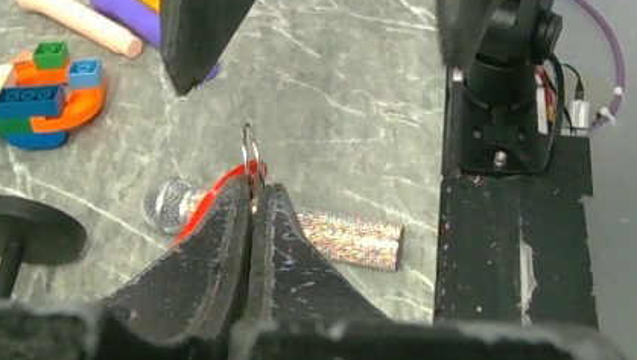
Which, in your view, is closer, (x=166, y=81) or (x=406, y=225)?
(x=406, y=225)

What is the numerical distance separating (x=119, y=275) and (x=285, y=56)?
11.81 inches

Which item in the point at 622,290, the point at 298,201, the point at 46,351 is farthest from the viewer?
the point at 298,201

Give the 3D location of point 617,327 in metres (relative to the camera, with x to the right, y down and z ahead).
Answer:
(0.220, 0.107, 0.503)

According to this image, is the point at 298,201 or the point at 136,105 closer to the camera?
the point at 298,201

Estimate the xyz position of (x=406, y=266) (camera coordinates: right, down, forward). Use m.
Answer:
(0.073, 0.071, 0.557)

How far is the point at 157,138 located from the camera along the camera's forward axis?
2.222ft

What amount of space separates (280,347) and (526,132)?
23.92 inches

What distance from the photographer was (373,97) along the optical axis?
2.213 ft

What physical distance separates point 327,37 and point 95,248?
34.1 centimetres

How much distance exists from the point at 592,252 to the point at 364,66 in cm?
29.7

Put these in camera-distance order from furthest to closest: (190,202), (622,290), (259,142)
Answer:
(259,142) > (190,202) > (622,290)

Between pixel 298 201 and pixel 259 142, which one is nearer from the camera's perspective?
pixel 298 201

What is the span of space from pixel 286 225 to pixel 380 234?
42.7cm

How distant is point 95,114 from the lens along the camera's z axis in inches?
27.89

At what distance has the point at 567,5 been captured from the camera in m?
0.716

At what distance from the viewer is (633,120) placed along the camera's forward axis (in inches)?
24.10

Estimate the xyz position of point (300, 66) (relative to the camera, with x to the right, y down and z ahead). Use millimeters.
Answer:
(-20, -126, 717)

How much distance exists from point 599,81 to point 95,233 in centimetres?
50.7

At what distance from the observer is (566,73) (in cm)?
65.8

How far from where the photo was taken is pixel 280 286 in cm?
8.9

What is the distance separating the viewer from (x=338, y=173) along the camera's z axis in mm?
623

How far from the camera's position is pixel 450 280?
1.782 ft
